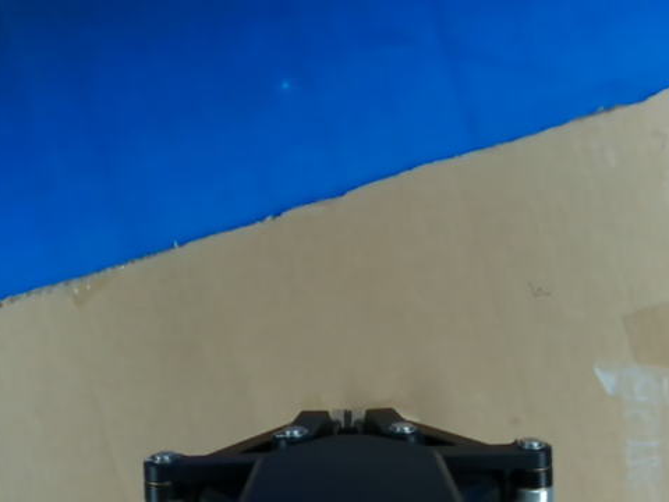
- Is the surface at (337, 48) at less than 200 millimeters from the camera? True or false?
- False
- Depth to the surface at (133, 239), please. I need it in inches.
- Looking through the camera, the surface at (133, 239) is about 13.7 inches away.
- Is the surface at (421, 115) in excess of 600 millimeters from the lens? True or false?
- False
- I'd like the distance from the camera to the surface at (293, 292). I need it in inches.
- From the lens, the surface at (293, 292) is about 13.5 inches away.
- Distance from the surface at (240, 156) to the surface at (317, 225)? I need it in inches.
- The distance of the surface at (317, 225) from the surface at (240, 156) is about 2.2 inches.
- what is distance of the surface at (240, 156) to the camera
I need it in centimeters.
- The z-distance from the camera to the surface at (240, 156) is 34.7 centimeters.
